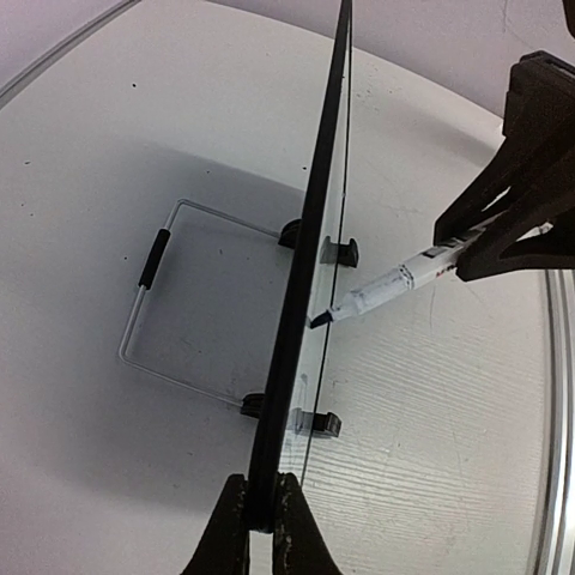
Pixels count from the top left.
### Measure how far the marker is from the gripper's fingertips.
8.4 cm

